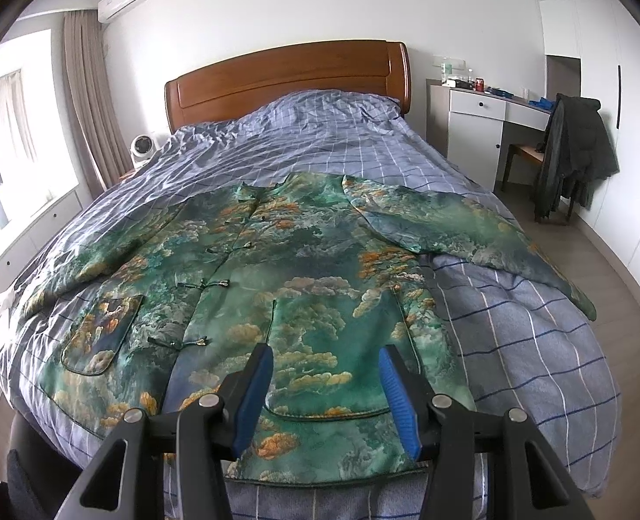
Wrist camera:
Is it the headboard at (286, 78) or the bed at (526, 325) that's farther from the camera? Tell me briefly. It would be the headboard.
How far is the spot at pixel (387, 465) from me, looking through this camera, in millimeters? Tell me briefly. Somewhere near 138 mm.
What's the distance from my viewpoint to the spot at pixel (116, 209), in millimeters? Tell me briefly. Its depth is about 765 mm.
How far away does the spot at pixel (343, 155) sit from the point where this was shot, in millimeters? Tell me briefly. Roughly 826 mm from the viewpoint.
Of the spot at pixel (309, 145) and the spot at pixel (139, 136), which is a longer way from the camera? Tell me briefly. The spot at pixel (139, 136) is deeper.
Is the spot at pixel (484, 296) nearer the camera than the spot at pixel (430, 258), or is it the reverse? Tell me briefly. Pretty sure it's the spot at pixel (484, 296).
